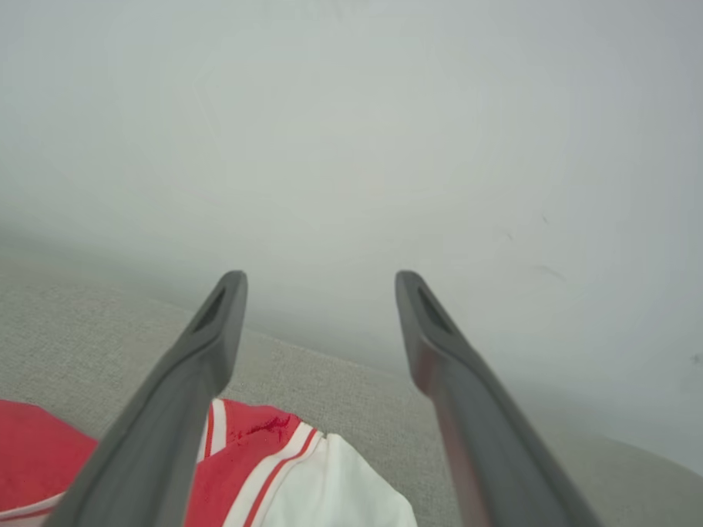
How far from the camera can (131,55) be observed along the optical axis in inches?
12.87

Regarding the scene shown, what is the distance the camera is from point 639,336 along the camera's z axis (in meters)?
0.41

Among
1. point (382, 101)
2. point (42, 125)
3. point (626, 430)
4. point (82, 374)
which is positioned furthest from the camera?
point (626, 430)

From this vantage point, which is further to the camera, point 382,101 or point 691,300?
point 691,300

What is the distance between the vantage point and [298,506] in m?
0.22

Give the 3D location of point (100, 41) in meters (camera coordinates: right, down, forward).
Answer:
(-0.234, -0.208, 0.323)

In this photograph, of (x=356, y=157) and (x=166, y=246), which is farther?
(x=166, y=246)

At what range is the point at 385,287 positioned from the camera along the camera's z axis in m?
0.43

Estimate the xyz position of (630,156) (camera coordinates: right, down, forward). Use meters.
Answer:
(0.228, -0.088, 0.320)

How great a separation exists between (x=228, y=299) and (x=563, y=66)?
0.32 metres

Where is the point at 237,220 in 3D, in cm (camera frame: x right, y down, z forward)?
(-12.8, -4.8, 40.9)

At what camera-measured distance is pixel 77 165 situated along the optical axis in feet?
1.31

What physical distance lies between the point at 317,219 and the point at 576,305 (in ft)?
0.93

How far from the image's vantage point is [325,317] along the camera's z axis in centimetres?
46.7

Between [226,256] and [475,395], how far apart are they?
0.41m

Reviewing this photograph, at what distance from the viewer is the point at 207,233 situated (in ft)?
1.39

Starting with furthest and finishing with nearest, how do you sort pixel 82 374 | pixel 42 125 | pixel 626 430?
pixel 626 430
pixel 42 125
pixel 82 374

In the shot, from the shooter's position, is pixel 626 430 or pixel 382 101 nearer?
pixel 382 101

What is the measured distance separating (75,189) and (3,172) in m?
0.11

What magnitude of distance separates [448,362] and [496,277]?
34.6cm

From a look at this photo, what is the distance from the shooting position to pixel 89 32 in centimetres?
32.0

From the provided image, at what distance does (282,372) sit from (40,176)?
390mm

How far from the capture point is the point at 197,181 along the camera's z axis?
38.9 centimetres
